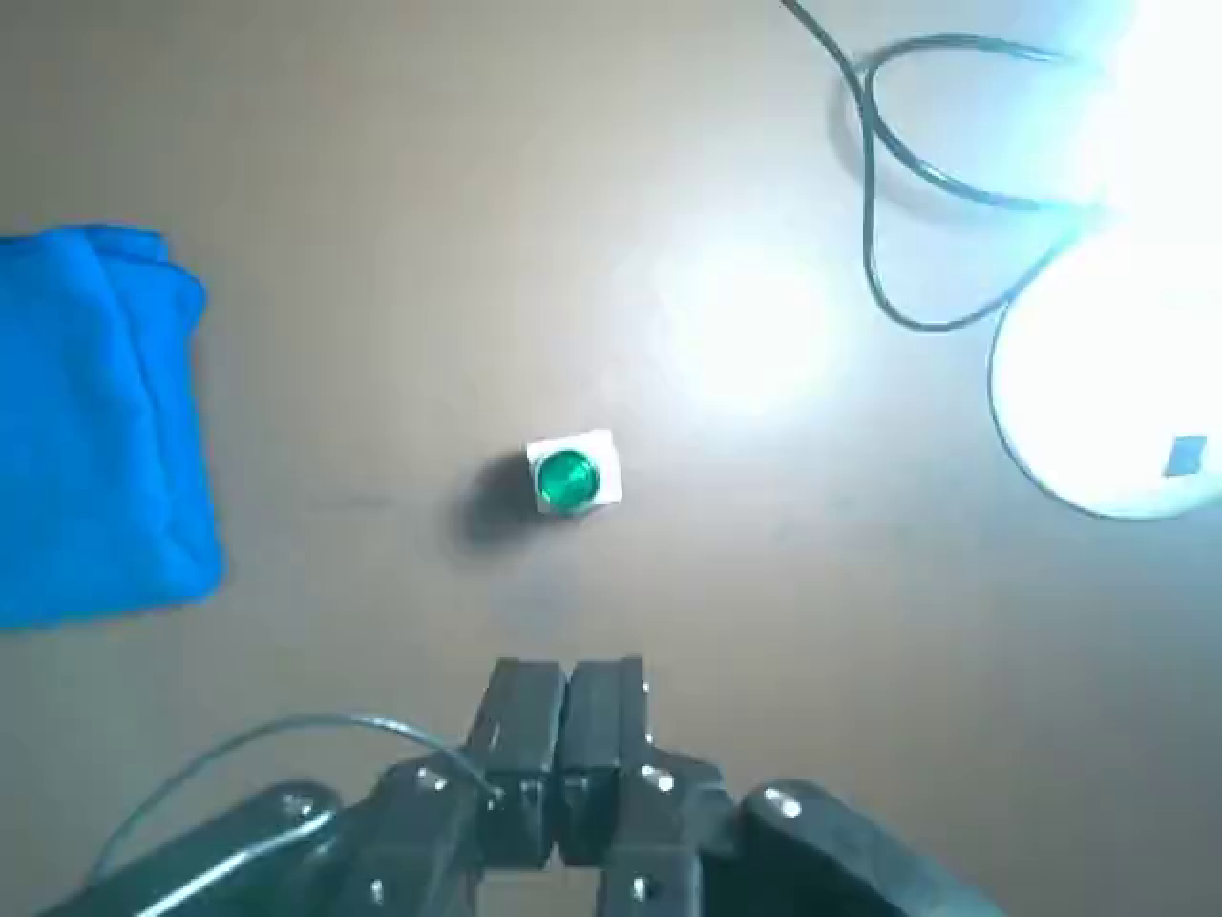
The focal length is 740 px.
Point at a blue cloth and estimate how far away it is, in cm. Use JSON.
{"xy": [84, 421], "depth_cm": 32.8}
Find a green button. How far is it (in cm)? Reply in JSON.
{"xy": [568, 480], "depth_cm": 28.1}
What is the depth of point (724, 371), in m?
0.355
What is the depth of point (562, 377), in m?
0.356
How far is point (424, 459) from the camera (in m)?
0.360
